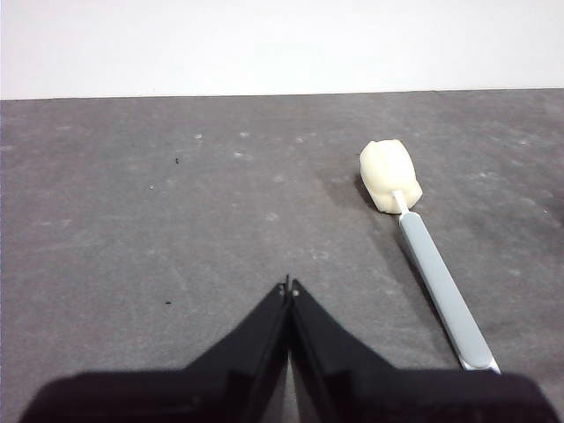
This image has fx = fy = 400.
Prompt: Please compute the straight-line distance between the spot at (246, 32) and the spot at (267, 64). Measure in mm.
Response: 65 mm.

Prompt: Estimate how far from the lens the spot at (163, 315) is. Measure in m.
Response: 0.281 m.

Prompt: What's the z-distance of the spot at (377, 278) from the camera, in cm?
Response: 32.3 cm.

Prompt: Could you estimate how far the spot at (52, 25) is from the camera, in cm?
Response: 62.7 cm.

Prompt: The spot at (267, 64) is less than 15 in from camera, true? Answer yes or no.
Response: No.

